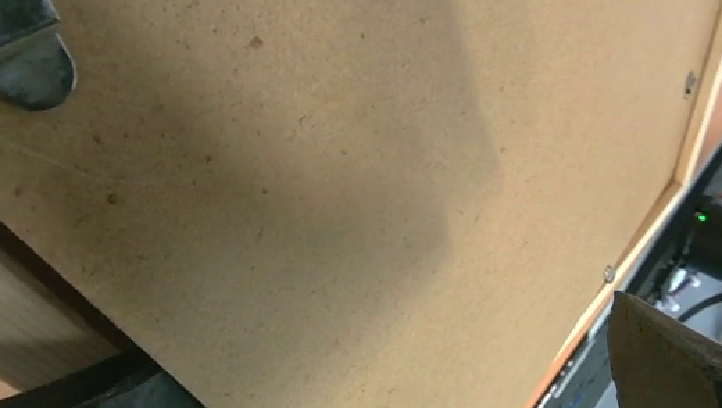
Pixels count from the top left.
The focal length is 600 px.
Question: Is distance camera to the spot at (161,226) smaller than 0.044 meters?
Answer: no

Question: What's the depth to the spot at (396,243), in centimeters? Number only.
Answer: 15.8

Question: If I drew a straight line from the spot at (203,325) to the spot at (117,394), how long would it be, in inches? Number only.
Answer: 1.2

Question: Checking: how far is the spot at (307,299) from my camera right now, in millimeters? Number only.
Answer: 140

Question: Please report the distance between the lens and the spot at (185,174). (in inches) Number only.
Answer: 4.2

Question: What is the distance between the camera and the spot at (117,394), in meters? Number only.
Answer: 0.085

